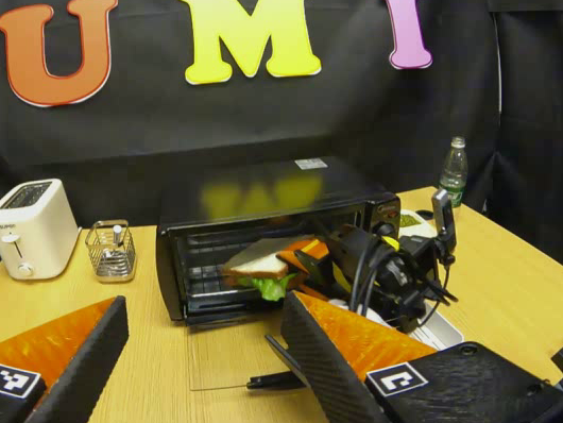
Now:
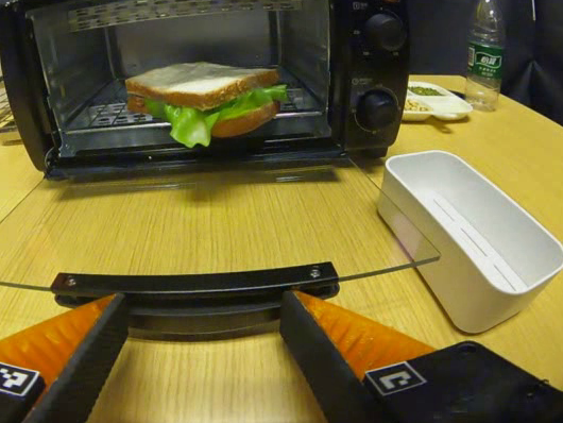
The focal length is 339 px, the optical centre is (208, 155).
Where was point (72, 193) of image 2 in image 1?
[196, 330]
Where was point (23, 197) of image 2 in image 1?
[161, 333]
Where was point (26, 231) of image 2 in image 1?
[181, 358]
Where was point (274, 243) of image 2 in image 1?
hidden
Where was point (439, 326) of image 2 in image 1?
hidden
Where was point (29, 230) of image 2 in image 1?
[183, 357]
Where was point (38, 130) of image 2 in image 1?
[178, 296]
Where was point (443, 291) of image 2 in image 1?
hidden
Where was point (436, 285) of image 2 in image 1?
hidden
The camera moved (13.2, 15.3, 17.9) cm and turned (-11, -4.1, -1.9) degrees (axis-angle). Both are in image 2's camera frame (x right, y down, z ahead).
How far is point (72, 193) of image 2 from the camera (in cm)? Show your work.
Match in image 1: (196, 330)
Lens distortion: too large to triangulate
Depth ~ 28.5 cm
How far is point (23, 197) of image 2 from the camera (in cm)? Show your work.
Match in image 1: (161, 333)
Lens distortion: too large to triangulate
Depth ~ 28.4 cm
